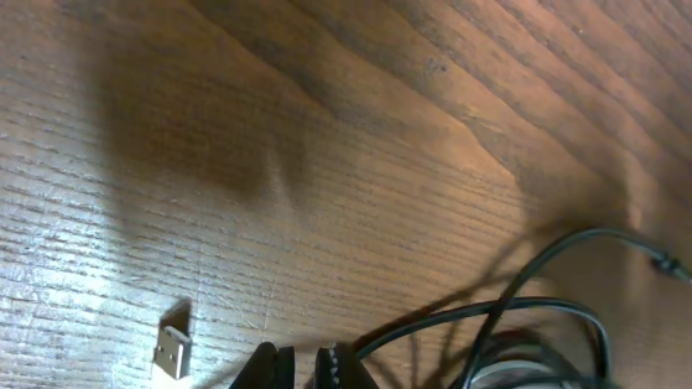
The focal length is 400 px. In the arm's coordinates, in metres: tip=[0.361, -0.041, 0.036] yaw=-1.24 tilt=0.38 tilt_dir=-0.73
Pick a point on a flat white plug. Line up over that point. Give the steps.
Flat white plug: at (168, 351)
Spot straight below the gripper: (258, 287)
Error right in the picture ≈ -0.030 m
Error up in the picture ≈ -0.019 m
Picture right, in the arm's axes = (cos(yaw), sin(yaw)) = (cos(-1.24), sin(-1.24)) = (0.325, -0.946)
Picture up, in the arm's axes = (-sin(yaw), cos(yaw)) = (0.946, 0.325)
Move = error right × picture right + error up × picture up = -0.030 × (0.325, -0.946) + (-0.019) × (0.946, 0.325) = (-0.028, 0.022) m
New position = tip + move = (0.361, -0.041) + (-0.028, 0.022) = (0.333, -0.019) m
Length of the move = √((-0.028)² + 0.022²) = 0.036 m
Lined up already (within 0.02 m)? 0.036 ≥ 0.02, so no
